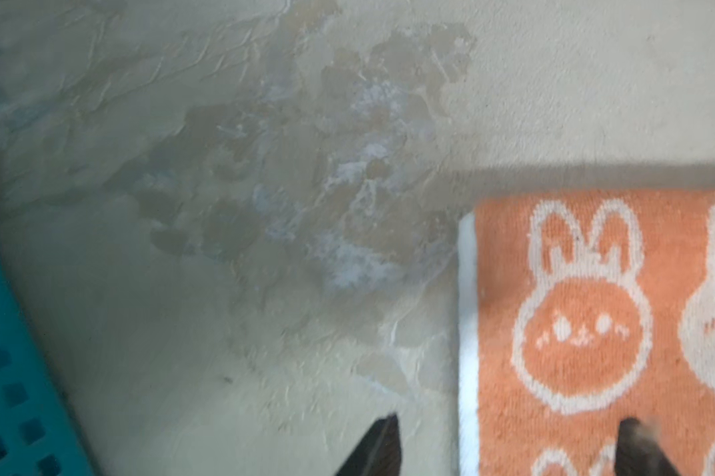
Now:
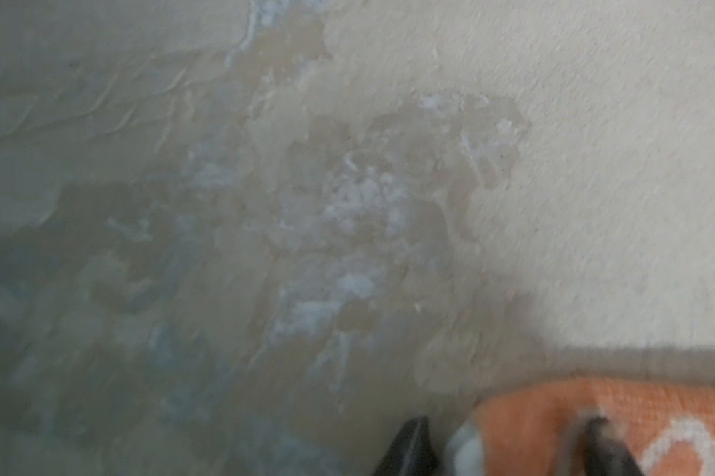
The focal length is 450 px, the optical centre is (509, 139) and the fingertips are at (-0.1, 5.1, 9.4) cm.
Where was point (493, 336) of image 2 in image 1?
[465, 173]
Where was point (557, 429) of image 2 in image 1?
[518, 222]
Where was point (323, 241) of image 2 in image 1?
[351, 126]
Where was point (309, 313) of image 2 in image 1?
[347, 170]
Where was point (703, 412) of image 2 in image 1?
[620, 195]
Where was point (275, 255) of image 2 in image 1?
[322, 137]
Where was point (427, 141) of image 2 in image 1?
[410, 57]
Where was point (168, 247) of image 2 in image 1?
[256, 139]
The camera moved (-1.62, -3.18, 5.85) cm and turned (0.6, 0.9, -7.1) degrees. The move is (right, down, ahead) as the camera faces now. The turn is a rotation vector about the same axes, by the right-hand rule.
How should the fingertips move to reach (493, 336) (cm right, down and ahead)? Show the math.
Same point in image 1: (465, 173)
Lens distortion: small
Corrected for the turn = (465, 173) rotated by (-0.6, -0.9, 7.1) degrees = (454, 172)
Parallax in y = 172 - 336 = -164 px
Pixels from centre = 172 - 139 = 33 px
Depth = (focal length × move down - pixels from centre × move ahead) / parallax = (450 × (-3.18) - 33 × 5.85) / (-164) = (-1431 - 193.05) / (-164) = -1624.05 / (-164) = 9.9 cm
Right of the camera ≈ -0.4 cm
Down from the camera ≈ 4.1 cm
From the fingertips = (right, down, depth) - fingertips = (-0.4, 4.1, 9.9) - (-0.1, 5.1, 9.4) = (-0.3, -1.0, 0.5) cm
Would closing now pinch that exact spot? maybe
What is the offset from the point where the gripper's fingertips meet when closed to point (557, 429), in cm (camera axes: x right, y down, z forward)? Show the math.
Same point in image 1: (518, 222)
Lens distortion: small
Corrected for the turn = (518, 222) rotated by (-0.6, -0.9, 7.1) degrees = (500, 227)
Parallax in y = 227 - 429 = -202 px
Pixels from centre = 227 - 139 = 88 px
Depth = (focal length × move down - pixels from centre × move ahead) / parallax = (450 × (-3.18) - 88 × 5.85) / (-202) = (-1431 - 514.8) / (-202) = -1945.8 / (-202) = 9.6 cm
Right of the camera ≈ 1.0 cm
Down from the camera ≈ 5.8 cm
From the fingertips = (right, down, depth) - fingertips = (1.0, 5.8, 9.6) - (-0.1, 5.1, 9.4) = (1.1, 0.7, 0.2) cm
Would closing now pinch that exact spot? yes
